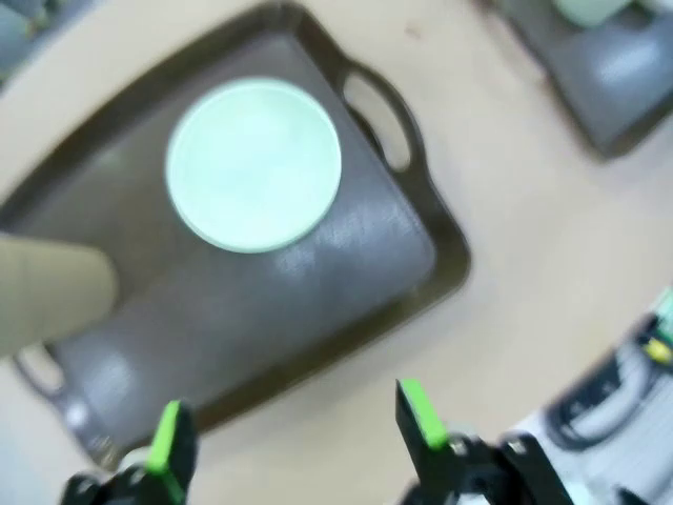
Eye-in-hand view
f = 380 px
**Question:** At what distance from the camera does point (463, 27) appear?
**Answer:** approximately 0.288 metres

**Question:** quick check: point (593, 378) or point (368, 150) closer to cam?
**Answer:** point (368, 150)

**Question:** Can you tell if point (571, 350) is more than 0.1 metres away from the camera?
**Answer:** yes

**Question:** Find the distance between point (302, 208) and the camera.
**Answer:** approximately 0.242 metres

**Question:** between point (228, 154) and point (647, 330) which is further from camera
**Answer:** point (647, 330)

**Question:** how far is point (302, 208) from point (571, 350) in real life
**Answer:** approximately 0.275 metres

